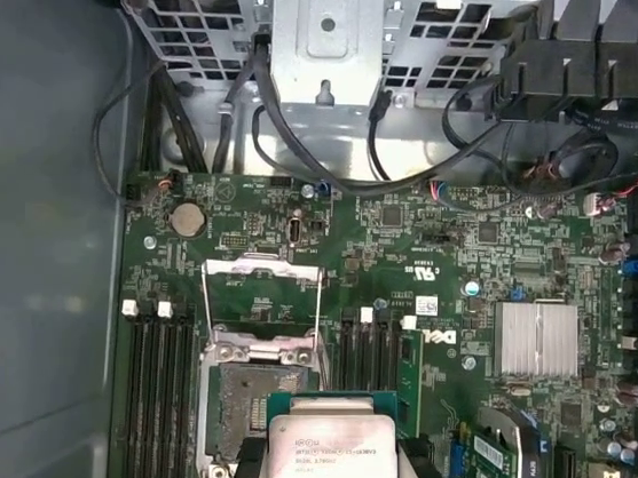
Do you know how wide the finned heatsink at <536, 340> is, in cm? 5 cm, roughly.
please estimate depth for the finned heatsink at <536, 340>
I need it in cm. Roughly 26 cm.
